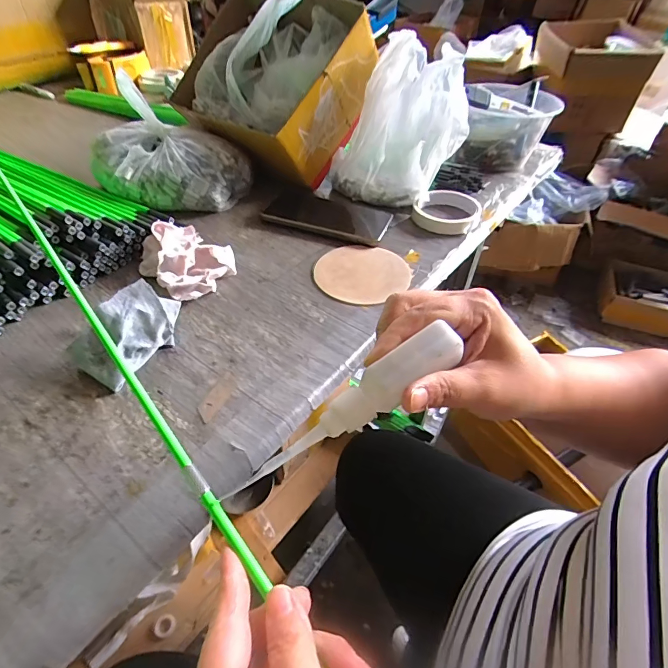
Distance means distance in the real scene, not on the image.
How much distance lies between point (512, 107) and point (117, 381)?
0.590 meters

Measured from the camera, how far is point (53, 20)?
85.2 centimetres

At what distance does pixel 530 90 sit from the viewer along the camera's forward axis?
598mm

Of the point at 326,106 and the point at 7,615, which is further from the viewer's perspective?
the point at 326,106

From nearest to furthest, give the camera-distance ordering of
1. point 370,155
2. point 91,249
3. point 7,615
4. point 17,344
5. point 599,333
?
point 7,615
point 17,344
point 91,249
point 370,155
point 599,333

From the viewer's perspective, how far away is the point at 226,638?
0.167 metres

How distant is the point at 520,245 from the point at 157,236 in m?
1.219

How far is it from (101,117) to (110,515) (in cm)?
76.6

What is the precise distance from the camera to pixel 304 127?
0.502m

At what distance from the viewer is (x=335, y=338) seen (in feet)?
1.264

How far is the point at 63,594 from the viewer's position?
23.7cm

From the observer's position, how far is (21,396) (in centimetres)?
32.9

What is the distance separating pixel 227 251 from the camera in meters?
0.460

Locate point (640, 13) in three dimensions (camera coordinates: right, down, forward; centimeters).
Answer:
(107.4, -112.3, 142.5)

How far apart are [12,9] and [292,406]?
3.397ft

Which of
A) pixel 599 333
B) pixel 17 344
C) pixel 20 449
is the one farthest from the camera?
pixel 599 333

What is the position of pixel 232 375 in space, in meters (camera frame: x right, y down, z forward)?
(-0.088, 0.036, 0.353)

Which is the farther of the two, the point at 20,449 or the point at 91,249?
the point at 91,249

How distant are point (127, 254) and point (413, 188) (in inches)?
14.09

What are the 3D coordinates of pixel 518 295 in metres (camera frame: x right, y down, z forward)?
(0.674, -0.139, 1.485)

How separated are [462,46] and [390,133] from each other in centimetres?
113.3

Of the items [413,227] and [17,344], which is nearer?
[17,344]

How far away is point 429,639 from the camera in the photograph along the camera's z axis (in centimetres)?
45.8
